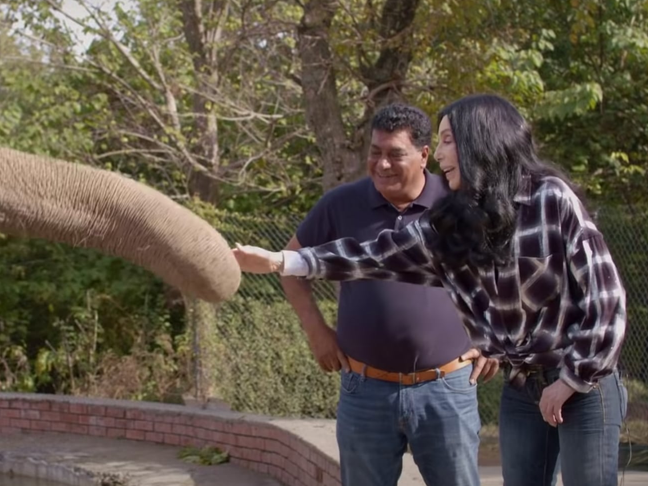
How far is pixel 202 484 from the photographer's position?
892cm

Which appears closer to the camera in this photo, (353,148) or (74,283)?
(353,148)

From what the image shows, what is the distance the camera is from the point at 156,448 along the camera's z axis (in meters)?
10.5

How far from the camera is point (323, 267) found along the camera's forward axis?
4.30 m

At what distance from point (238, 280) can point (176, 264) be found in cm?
22

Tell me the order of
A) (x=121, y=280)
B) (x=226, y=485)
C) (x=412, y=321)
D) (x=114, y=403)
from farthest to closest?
1. (x=121, y=280)
2. (x=114, y=403)
3. (x=226, y=485)
4. (x=412, y=321)

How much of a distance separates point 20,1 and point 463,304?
42.3 ft

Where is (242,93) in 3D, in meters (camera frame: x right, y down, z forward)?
(-0.96, -1.78, 15.89)

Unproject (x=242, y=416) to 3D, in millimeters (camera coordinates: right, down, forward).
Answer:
(-587, 1254, 9684)

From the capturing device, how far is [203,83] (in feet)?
51.1

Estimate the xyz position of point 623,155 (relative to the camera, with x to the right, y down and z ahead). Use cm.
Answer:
(317, -93, 1439)

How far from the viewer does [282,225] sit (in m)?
11.0

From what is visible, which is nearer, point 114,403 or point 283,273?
point 283,273

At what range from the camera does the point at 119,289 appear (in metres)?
14.2

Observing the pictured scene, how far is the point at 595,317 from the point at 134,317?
35.4 feet

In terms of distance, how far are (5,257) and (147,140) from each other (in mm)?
2386

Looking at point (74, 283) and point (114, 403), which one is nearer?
point (114, 403)

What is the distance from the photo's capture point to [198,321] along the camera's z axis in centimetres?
1152

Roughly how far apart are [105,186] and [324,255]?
4.78ft

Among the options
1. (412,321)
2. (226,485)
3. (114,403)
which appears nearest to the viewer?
(412,321)

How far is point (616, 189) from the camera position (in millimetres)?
14755

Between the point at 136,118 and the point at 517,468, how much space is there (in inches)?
520

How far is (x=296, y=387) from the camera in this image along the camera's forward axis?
37.2 feet
